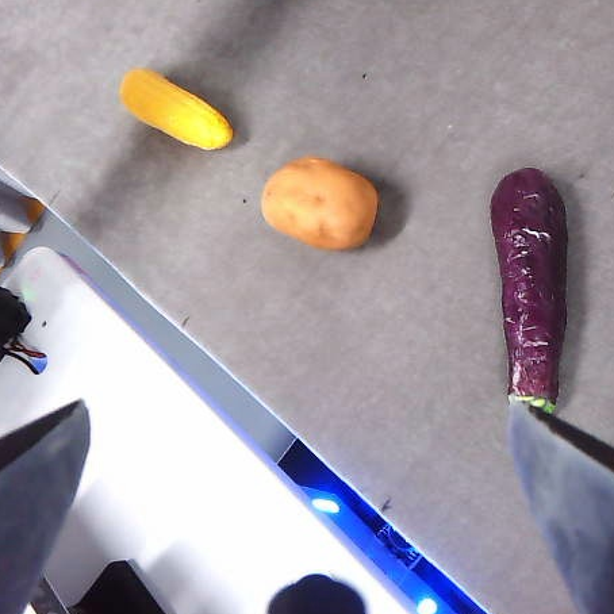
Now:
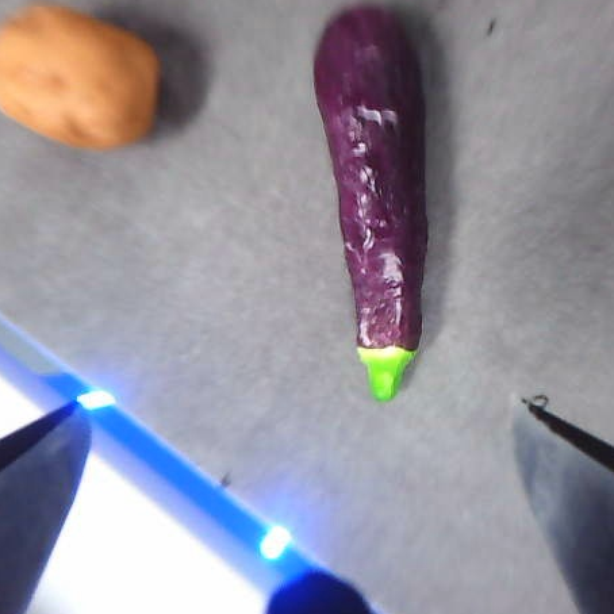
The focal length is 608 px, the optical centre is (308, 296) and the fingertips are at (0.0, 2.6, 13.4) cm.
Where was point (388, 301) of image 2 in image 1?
[536, 361]
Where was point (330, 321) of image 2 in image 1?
[484, 385]
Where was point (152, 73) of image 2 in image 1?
[375, 203]
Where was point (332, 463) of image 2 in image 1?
[477, 496]
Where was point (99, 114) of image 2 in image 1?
[342, 222]
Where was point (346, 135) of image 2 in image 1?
[513, 245]
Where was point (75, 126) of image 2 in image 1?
[323, 230]
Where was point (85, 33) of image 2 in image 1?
[341, 173]
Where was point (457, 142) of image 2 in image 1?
[589, 264]
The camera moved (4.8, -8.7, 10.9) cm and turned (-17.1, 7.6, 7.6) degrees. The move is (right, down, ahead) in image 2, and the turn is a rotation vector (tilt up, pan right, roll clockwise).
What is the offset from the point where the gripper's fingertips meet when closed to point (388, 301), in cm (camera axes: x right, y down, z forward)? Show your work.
Same point in image 1: (536, 361)
Lens distortion: small
Without the rotation = (536, 361) rotated by (17.1, -7.6, -7.6) degrees = (445, 154)
Shift in y = 154 - 301 = -147 px
Pixels from centre = 154 - 296 = -142 px
Depth = (focal length * move down - pixels from centre * move ahead) / shift = (608 * (-8.7) - (-142) * 10.9) / (-147) = (-5289.6 - (-1547.8)) / (-147) = -3741.8 / (-147) = 25.5 cm
Right of the camera = (x - centre x) * depth / focal length = (388 - 308) * 25.5 / 608 = 3.4 cm
Down from the camera = (y - centre y) * depth / focal length = (301 - 296) * 25.5 / 608 = 0.2 cm
Offset = (right, down, depth) - fingertips = (3.4, 0.2, 25.5) - (0.0, 2.6, 13.4) = (3.4, -2.4, 12.1) cm
Between the fingers? no
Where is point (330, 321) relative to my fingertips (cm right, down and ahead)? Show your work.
Same point in image 1: (484, 385)
Lens distortion: small
Without the rotation = (484, 385) rotated by (17.1, -7.6, -7.6) degrees = (398, 184)
Shift in y = 184 - 321 = -137 px
Pixels from centre = 184 - 296 = -112 px
Depth = (focal length * move down - pixels from centre * move ahead) / shift = (608 * (-8.7) - (-112) * 10.9) / (-137) = (-5289.6 - (-1220.8)) / (-137) = -4068.8 / (-137) = 29.7 cm
Right of the camera = (x - centre x) * depth / focal length = (330 - 308) * 29.7 / 608 = 1.1 cm
Down from the camera = (y - centre y) * depth / focal length = (321 - 296) * 29.7 / 608 = 1.2 cm
Offset = (right, down, depth) - fingertips = (1.1, 1.2, 29.7) - (0.0, 2.6, 13.4) = (1.1, -1.4, 16.3) cm
Between the fingers? no
